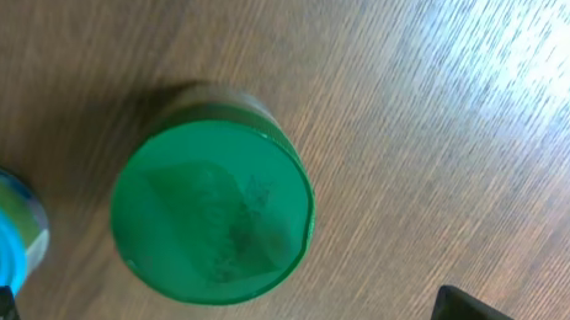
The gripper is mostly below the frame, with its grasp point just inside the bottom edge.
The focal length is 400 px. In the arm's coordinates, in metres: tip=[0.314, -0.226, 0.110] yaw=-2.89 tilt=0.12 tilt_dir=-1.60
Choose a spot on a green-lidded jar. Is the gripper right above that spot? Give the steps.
Green-lidded jar: pixel (213, 200)
Going straight down, the gripper lands at: (224, 235)
Error right in the image ≈ -0.003 m
Error up in the image ≈ 0.012 m
Image right, in the arm's axes = (cos(yaw), sin(yaw)) = (cos(-2.89), sin(-2.89)) = (-0.969, -0.249)
Image up, in the arm's axes = (-sin(yaw), cos(yaw)) = (0.249, -0.969)
Move = error right · image right + error up · image up = -0.003 · (-0.969, -0.249) + 0.012 · (0.249, -0.969) = (0.006, -0.011) m
Target = tip + move = (0.314, -0.226) + (0.006, -0.011) = (0.320, -0.237) m
Length of the move = √(0.006² + (-0.011)²) = 0.013 m
Lined up (within 0.02 m)? 0.013 < 0.02, so yes
